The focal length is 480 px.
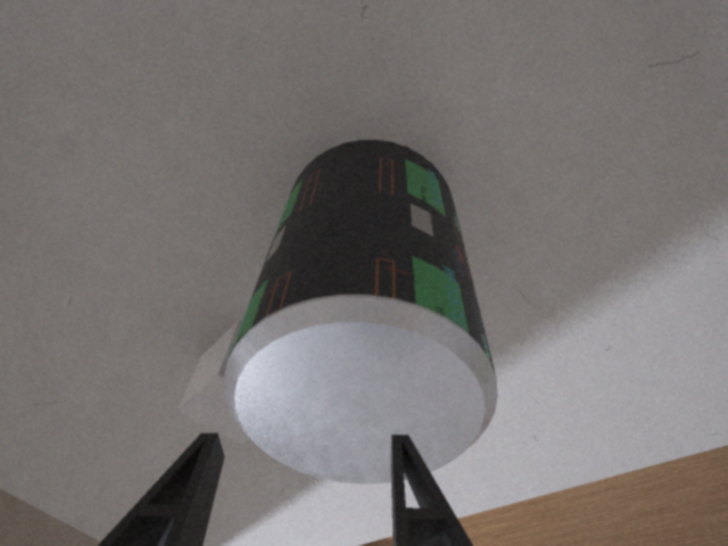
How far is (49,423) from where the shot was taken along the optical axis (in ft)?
1.043

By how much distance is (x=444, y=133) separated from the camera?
0.193 metres

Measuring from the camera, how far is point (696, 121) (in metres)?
0.185

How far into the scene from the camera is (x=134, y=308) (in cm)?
25.5

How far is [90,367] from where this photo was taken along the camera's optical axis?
0.931 feet

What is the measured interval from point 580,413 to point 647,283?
0.099 meters

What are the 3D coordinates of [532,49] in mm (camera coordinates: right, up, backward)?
(62, 81, -173)

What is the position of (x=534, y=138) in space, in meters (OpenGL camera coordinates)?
(0.069, 0.055, -0.192)

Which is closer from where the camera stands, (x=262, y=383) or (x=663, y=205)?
(x=262, y=383)

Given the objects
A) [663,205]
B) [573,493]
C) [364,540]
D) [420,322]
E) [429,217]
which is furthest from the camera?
[573,493]

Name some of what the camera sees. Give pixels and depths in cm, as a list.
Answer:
- can (363,322): 10.7 cm

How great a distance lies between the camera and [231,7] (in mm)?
169

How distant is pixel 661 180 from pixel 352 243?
0.151 metres

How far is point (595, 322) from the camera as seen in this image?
24.7 cm

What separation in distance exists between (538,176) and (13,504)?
1.934ft

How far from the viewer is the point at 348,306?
108 mm

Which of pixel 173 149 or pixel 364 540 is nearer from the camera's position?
pixel 173 149

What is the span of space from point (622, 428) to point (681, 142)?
0.608 ft
